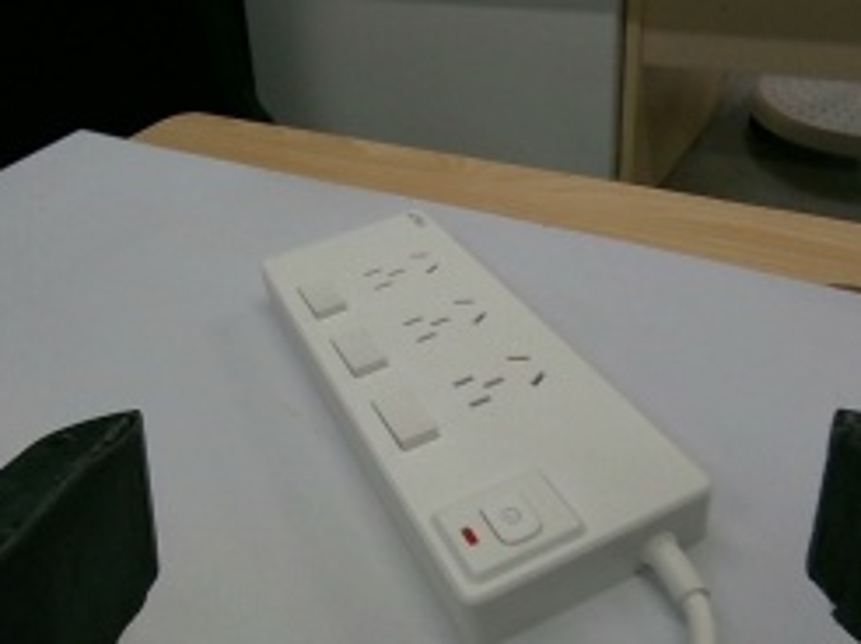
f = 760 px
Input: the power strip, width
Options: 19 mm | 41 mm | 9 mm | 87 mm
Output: 87 mm
